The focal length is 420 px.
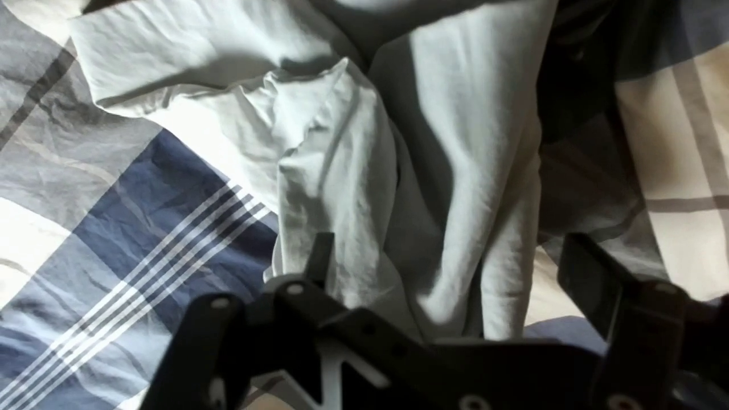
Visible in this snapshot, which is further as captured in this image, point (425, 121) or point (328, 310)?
point (425, 121)

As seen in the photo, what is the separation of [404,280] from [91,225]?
0.30 metres

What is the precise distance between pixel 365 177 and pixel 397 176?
0.81 inches

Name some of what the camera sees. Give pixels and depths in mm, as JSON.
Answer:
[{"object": "pillow case", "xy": [364, 154], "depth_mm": 186}]

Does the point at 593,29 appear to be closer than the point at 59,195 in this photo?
Yes

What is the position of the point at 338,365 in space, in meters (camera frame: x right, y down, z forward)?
(-0.006, 0.036, 0.094)

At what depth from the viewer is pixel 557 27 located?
18.6cm

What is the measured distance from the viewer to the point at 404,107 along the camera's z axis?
19.5 cm

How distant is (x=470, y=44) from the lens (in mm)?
156

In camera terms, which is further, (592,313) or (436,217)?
(436,217)

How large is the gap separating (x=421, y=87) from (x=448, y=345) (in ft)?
0.39

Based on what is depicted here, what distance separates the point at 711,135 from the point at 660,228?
0.219 ft

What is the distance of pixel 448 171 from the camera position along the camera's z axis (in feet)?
0.60

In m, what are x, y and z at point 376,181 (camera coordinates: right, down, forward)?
(0.005, -0.011, 0.187)

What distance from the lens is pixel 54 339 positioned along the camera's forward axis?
0.44 m

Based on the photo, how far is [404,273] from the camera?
213 mm

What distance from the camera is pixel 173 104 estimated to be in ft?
0.83

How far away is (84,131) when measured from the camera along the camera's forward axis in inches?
11.90
